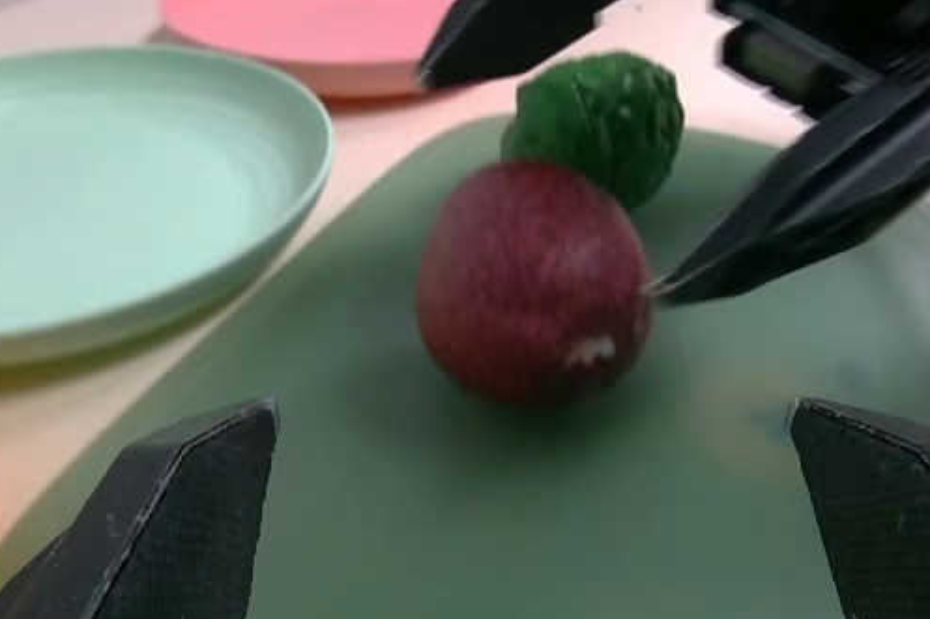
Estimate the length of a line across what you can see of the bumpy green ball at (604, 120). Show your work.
Real size ~ 5.5 cm
Opposite edges: (522, 85), (675, 150)
Apparent size = sqrt((675 - 522)**2 + (150 - 85)**2) = 166 px
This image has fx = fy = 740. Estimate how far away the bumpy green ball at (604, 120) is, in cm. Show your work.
Depth = focal length * real size / apparent size = 740 * 5.5 / 166 = 24.5 cm
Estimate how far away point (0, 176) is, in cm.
28.6
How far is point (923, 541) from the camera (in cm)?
7.3
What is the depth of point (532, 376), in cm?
17.4
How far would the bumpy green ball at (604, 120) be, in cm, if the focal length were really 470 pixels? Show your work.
Depth = focal length * real size / apparent size = 470 * 5.5 / 166 = 15.6 cm
